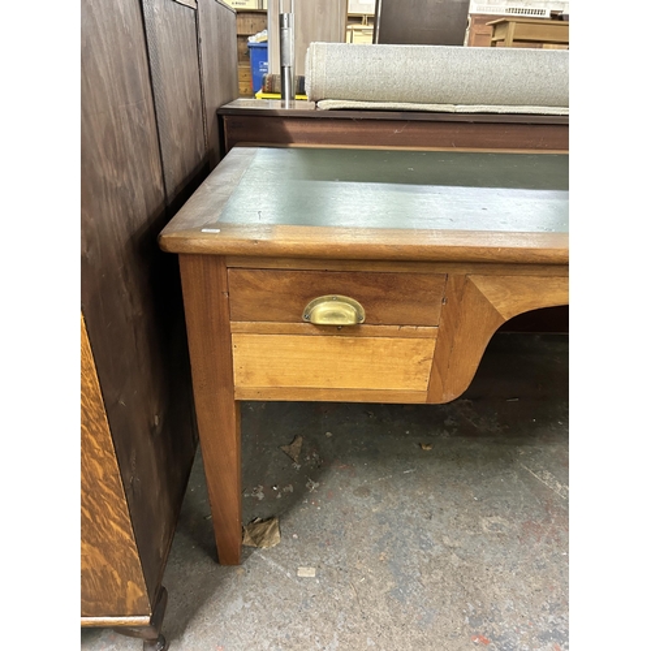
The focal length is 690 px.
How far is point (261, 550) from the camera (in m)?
1.97
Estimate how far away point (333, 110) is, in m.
2.30
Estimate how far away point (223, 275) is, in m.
1.45
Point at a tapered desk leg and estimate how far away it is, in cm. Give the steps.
Pixel: (215, 396)
Edge pixels: (199, 255), (231, 563)
Apparent span = √((231 − 199)² + (563 − 255)²) = 310 px
Real span ≈ 71.3 cm
Depth = focal length × real span / apparent span = 690 × 71.3 / 310 = 158.7 cm
